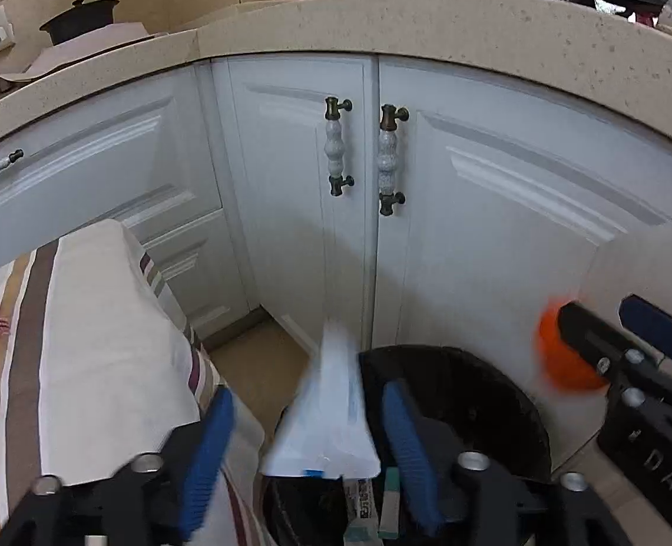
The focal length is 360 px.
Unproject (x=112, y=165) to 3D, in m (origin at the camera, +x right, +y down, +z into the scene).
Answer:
(-0.386, -0.198, 0.526)

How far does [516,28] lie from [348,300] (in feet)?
1.478

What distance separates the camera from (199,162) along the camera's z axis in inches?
25.50

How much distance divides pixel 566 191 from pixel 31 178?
71.0cm

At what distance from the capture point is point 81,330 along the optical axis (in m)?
0.193

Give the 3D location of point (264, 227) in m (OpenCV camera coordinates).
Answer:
(-0.138, -0.091, 0.692)

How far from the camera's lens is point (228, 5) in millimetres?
597

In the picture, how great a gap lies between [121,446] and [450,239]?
329 mm

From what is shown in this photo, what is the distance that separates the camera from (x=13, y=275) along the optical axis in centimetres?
24.9

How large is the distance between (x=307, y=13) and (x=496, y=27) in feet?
0.679

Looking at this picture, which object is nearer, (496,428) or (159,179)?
(496,428)

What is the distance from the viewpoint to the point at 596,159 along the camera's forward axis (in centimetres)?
19.9

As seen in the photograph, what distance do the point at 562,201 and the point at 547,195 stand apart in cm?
1.3

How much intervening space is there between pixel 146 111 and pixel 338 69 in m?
0.378

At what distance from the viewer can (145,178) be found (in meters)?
0.583

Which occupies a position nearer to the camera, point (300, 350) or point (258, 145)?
point (258, 145)

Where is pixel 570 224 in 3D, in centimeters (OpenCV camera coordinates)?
(18.5, -4.1, 24.0)

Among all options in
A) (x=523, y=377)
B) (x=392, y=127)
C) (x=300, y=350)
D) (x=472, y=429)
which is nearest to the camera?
(x=392, y=127)

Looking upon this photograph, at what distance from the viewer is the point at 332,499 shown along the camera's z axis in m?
0.357

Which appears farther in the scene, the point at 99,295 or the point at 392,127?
the point at 392,127

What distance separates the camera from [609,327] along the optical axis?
0.107 metres

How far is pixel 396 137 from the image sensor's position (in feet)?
1.052

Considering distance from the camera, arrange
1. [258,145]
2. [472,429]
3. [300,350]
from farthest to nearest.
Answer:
[300,350]
[258,145]
[472,429]
